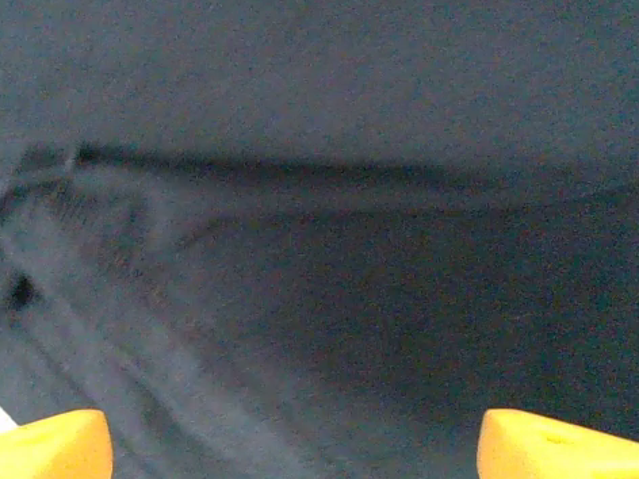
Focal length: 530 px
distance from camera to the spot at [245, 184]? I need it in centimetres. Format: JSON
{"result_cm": 16}
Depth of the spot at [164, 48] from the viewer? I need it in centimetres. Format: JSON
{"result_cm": 16}
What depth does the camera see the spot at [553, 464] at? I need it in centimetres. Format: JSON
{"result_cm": 7}
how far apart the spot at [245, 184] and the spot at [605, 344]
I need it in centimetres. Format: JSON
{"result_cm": 12}
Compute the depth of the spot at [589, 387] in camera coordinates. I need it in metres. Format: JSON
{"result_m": 0.16}
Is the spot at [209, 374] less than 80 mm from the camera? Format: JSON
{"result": false}
